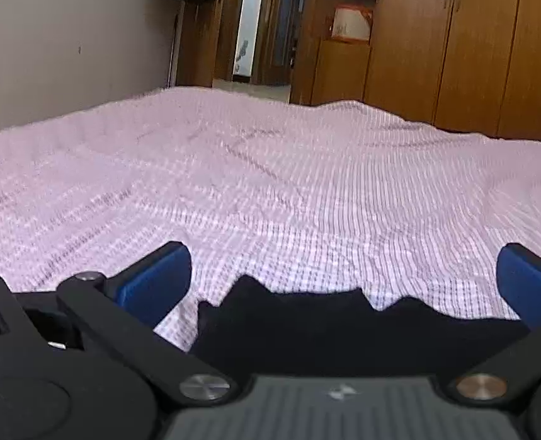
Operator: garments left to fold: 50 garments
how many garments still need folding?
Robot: 50 garments left
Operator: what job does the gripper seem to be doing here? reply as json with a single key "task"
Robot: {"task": "handling or folding a piece of clothing on a bed"}
Operator: What's the range from the camera to the small black garment located at (346,325)? Write numbers in words.
Robot: thirty-seven centimetres
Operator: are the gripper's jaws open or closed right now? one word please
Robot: open
Operator: Say whether pixel (46,265) sits closer to the lens than pixel (405,164) does. True or false?
Robot: true
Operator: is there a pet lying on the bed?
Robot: no, there's no pet on the bed.
